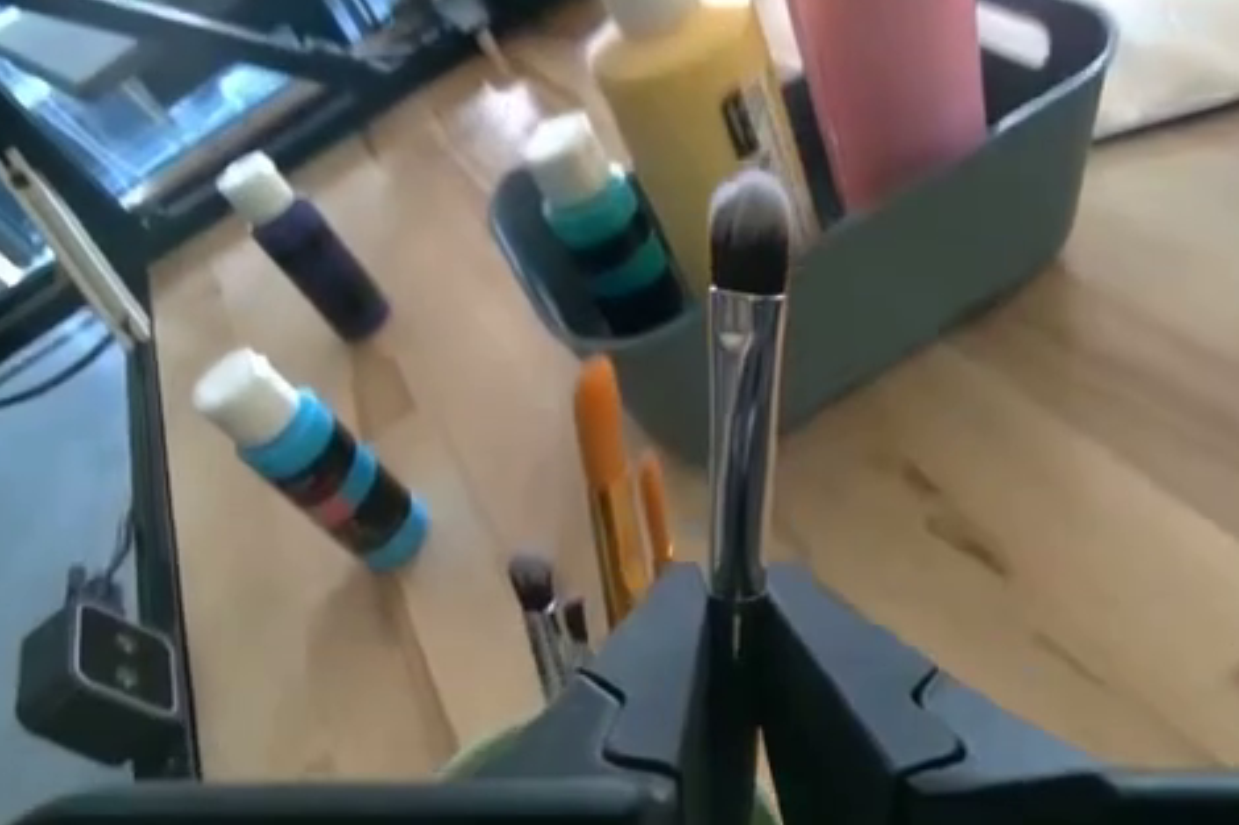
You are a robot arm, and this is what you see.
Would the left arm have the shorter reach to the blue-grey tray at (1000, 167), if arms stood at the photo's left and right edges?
no
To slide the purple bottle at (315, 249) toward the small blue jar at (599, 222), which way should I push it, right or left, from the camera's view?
right
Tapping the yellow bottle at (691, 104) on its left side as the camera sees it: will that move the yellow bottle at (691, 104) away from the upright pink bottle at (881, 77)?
no
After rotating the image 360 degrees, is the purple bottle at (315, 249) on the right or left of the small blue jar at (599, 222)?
left
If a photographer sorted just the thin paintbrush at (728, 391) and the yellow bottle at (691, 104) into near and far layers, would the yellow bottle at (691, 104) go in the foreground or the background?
the background
